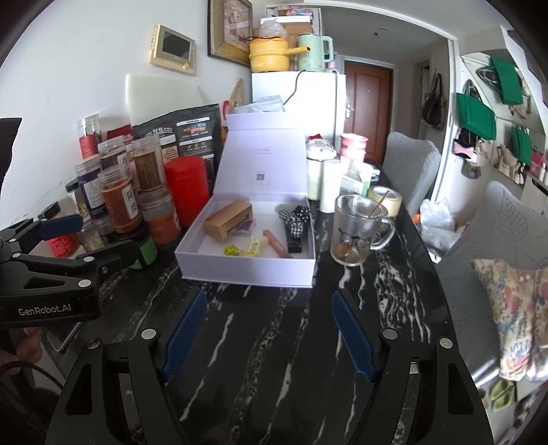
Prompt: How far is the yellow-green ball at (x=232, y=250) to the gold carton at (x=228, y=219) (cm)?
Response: 6.3 centimetres

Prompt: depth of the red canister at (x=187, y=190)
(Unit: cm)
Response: 42.1 centimetres

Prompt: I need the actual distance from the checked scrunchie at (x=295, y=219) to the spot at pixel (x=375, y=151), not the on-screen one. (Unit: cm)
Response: 386.1 centimetres

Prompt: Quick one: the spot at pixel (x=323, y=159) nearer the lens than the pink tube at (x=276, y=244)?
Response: Nope

